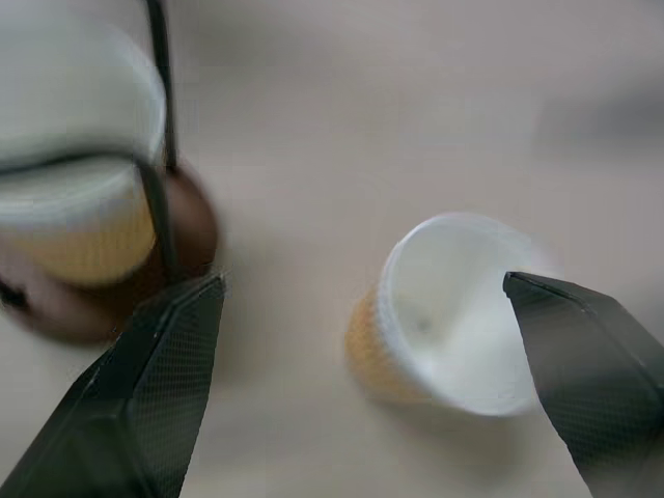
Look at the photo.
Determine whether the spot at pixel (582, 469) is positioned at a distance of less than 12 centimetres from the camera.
Yes
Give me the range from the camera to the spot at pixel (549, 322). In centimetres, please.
Around 8.3 centimetres.
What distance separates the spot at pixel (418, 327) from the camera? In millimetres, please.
About 210 millimetres.
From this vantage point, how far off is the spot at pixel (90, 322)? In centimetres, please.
Roughly 17.8 centimetres from the viewpoint.
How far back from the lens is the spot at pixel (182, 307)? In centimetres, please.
The camera is 7.5 centimetres from the spot at pixel (182, 307).
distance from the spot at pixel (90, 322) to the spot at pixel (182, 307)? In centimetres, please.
The distance is about 13.1 centimetres.
